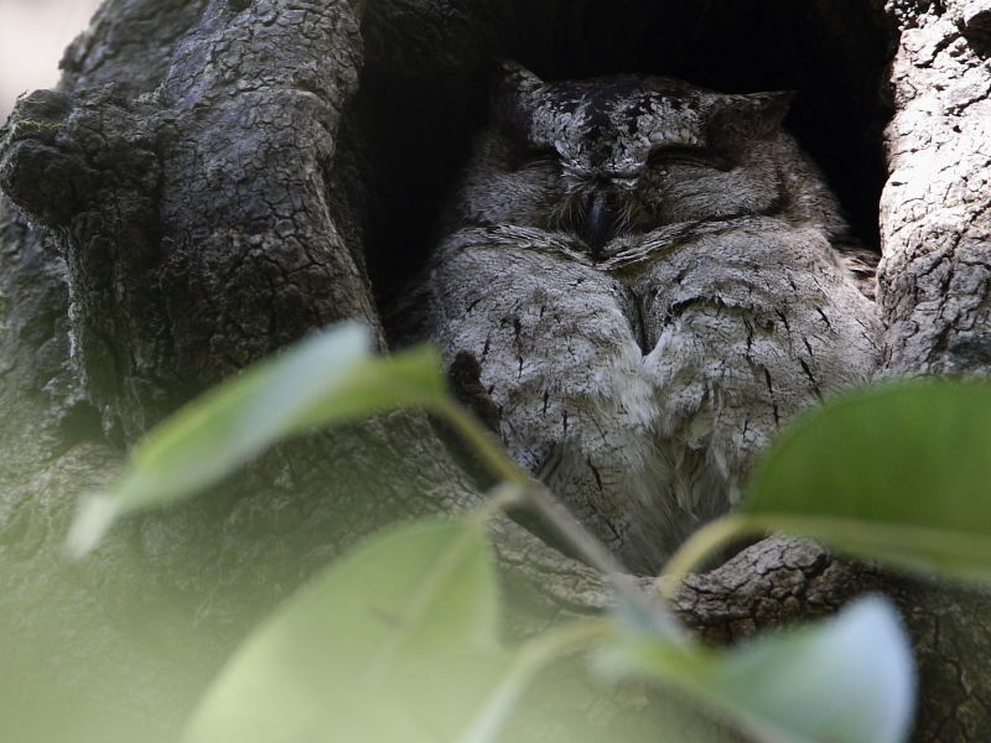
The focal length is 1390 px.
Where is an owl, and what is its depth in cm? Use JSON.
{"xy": [644, 296], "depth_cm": 41.8}
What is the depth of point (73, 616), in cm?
33.5
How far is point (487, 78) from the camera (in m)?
0.487
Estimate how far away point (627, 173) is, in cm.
45.6
